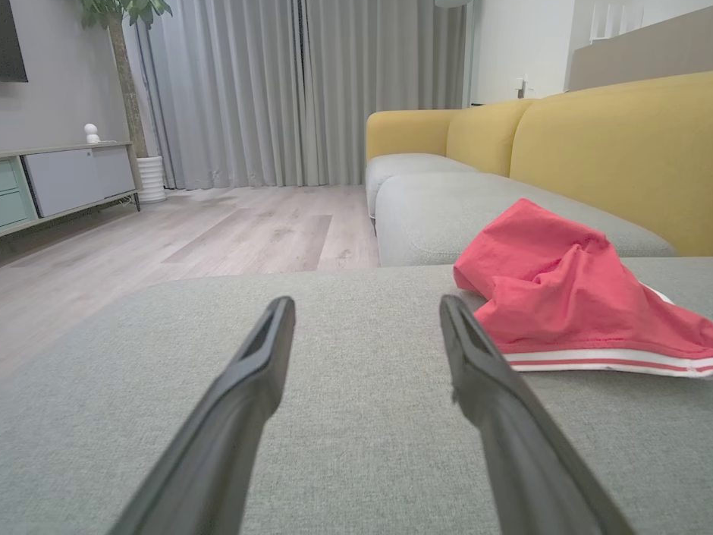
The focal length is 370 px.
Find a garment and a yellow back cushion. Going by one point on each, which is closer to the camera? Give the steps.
Garment: at (572, 317), depth ≈ 26.9 cm
Yellow back cushion: at (707, 154), depth ≈ 70.2 cm
Compare the depths: 26.9 < 70.2
Closer: garment
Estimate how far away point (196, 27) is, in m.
3.246
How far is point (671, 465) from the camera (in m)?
0.208
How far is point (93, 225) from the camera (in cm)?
236.8
